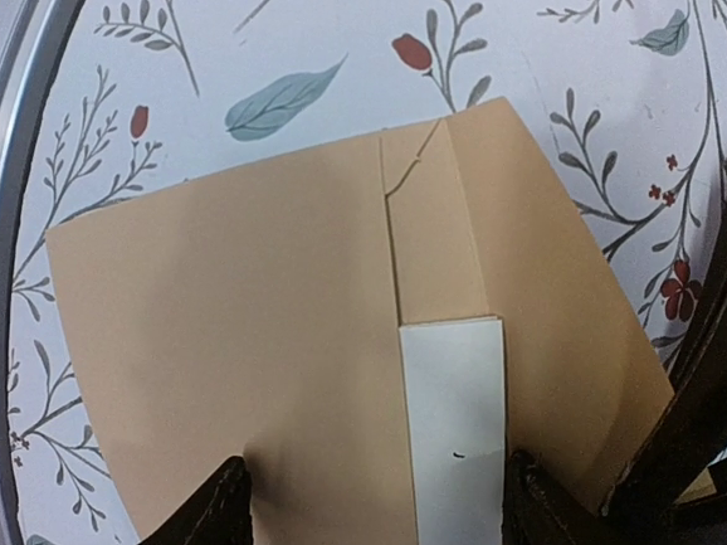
Operator: Would you say the floral cloth near (281,44) sits to the left of the gripper?
(1) Yes (2) No
Robot: 1
Operator: For moving the floral cloth near (281,44) to the envelope near (243,335), state the direction in the image: up or down.
(1) up (2) down
Robot: 2
Operator: Pick the envelope near (243,335) as your reference: is the letter near (450,436) to the left or to the right in the frame?
(1) right (2) left
Robot: 1
Operator: Is it true that advancing the gripper 0.8 in would make its fingertips undershoot the floral cloth near (281,44)?
(1) Yes (2) No
Robot: 1
Operator: If you start at the floral cloth near (281,44) and move toward the letter near (450,436) in the picture, do you go down or up?
(1) down (2) up
Robot: 1
